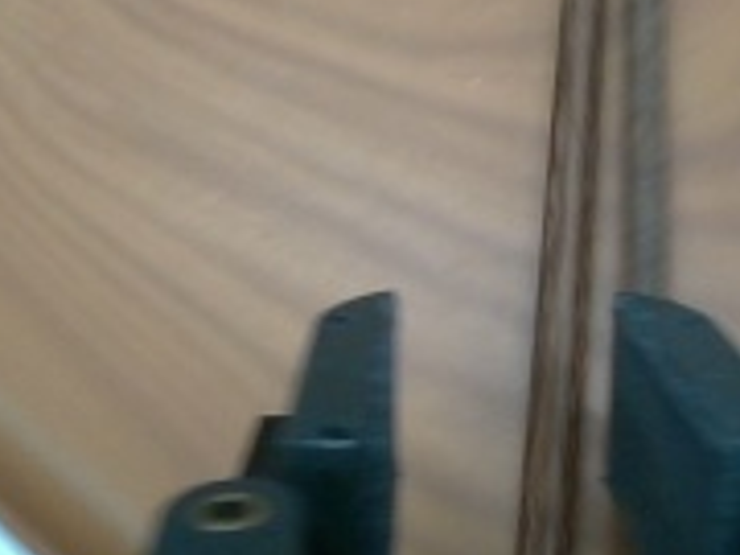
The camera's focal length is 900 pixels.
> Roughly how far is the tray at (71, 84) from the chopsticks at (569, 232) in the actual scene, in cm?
9.9 cm
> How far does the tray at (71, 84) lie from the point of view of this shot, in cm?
17.5 cm
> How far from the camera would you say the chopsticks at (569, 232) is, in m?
0.142 m
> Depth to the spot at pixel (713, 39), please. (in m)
0.148 m
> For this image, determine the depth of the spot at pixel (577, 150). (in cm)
14.6 cm
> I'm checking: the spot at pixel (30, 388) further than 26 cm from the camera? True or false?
False
